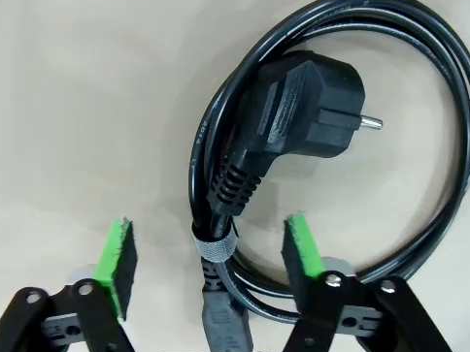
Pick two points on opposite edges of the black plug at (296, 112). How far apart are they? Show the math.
True size: about 5.6 cm
Endpoints: (223, 157), (358, 75)
Apparent size = sqrt((358 - 223)^2 + (157 - 75)^2) = 158 px
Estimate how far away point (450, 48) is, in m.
0.129
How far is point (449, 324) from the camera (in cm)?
20.1
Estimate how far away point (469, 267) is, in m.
0.183
